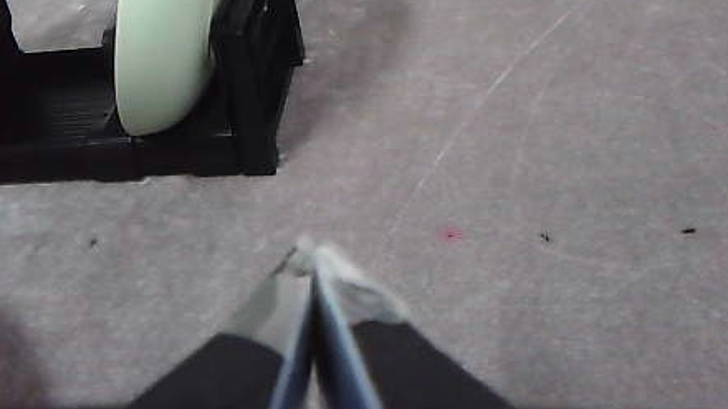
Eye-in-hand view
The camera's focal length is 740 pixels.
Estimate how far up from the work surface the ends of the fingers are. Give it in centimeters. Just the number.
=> 12.1
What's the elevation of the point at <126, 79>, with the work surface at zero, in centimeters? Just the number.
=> 7.7
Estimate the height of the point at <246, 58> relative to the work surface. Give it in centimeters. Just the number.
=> 6.1
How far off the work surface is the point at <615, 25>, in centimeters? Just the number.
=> 0.0
